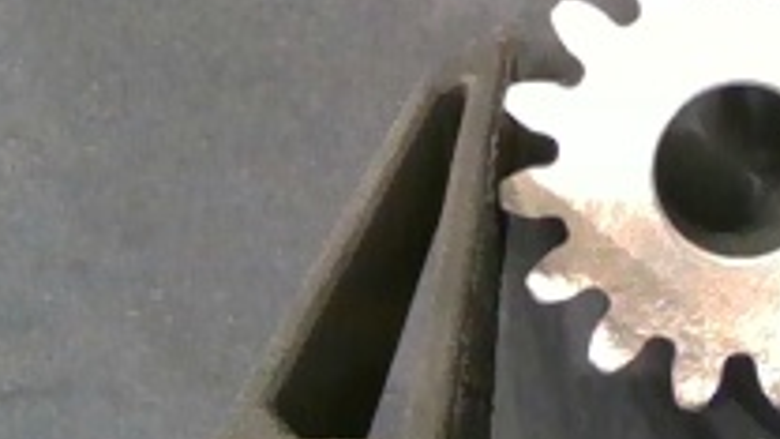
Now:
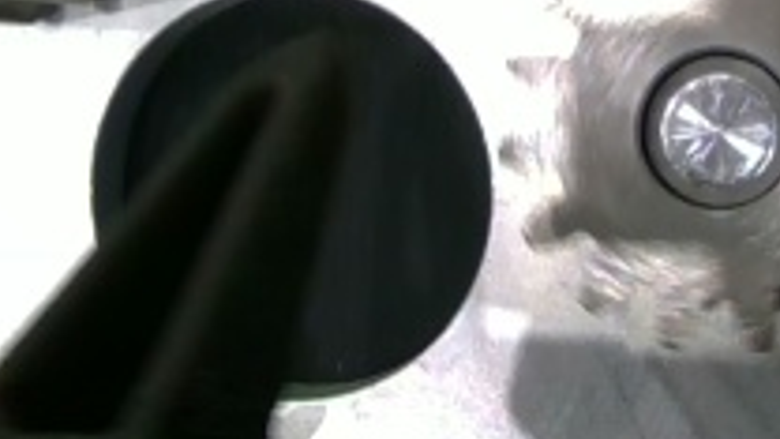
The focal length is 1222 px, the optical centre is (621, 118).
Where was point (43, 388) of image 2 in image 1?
on the gripper
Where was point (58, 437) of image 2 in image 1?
on the gripper
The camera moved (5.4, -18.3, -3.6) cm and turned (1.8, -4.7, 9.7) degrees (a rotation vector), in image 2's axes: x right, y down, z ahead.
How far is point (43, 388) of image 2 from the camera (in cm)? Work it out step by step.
Same point in image 1: it moves with the camera, so can't triangulate
Estimated depth ≈ 8.1 cm
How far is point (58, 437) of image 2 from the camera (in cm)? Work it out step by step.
Same point in image 1: it moves with the camera, so can't triangulate
Estimated depth ≈ 7.7 cm
